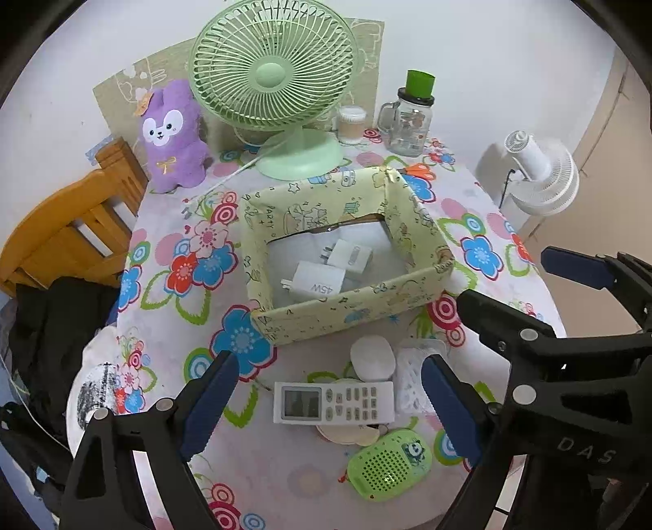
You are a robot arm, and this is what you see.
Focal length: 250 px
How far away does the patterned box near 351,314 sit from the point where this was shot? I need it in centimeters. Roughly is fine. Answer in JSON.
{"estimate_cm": 24}
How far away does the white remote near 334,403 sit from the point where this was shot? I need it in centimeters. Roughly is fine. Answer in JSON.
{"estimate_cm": 23}
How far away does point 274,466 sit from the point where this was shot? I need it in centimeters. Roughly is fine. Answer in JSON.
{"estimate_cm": 22}
